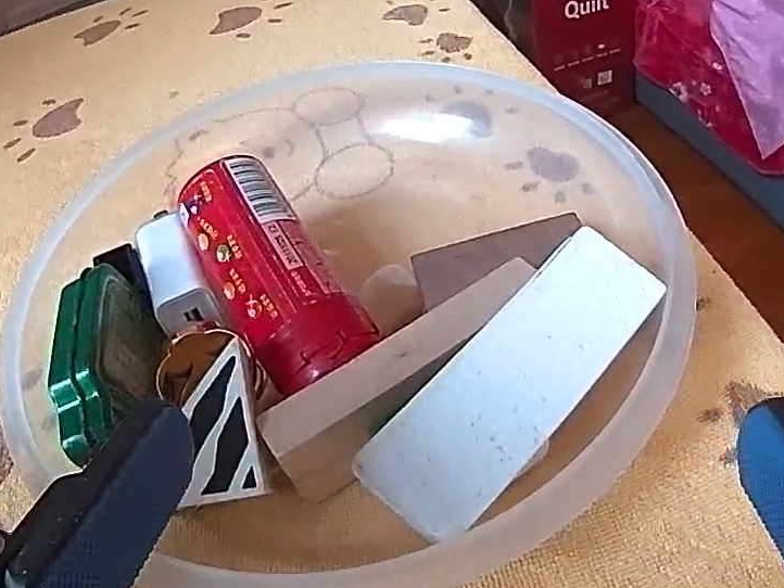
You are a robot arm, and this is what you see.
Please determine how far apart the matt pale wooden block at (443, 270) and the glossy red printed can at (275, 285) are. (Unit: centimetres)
5.6
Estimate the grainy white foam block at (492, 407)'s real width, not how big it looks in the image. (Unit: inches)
1.1
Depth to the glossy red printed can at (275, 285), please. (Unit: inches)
7.2
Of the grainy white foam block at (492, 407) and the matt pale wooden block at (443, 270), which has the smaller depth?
grainy white foam block
